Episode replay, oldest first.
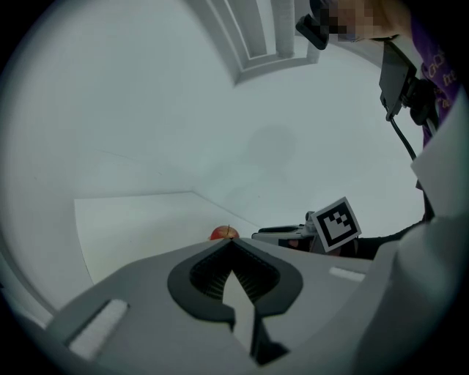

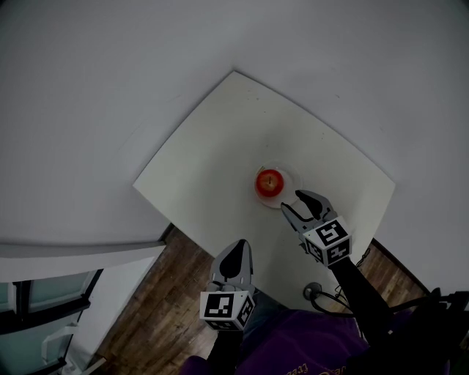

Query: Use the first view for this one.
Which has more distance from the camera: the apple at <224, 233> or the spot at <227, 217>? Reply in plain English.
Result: The spot at <227, 217>, I'd say.
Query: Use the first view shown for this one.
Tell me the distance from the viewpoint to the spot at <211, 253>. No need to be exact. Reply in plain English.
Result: Around 8 cm.
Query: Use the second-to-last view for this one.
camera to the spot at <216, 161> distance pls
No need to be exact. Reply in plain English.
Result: 68 cm or so.
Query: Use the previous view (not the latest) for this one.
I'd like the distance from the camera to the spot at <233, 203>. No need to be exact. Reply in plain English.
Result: Depth: 64 cm.
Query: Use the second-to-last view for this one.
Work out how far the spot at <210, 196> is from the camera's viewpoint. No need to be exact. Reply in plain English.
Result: That's 69 cm.
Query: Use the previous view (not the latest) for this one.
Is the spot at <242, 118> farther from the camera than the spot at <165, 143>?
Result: Yes.
